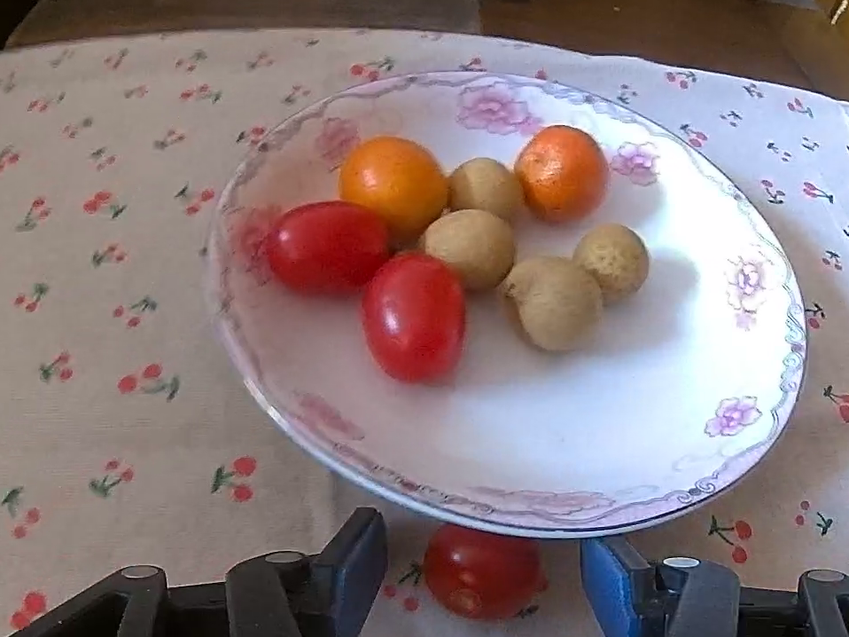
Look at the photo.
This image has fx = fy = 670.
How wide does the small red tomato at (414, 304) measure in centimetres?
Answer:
2.8
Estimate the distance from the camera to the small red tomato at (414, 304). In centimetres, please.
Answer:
17.4
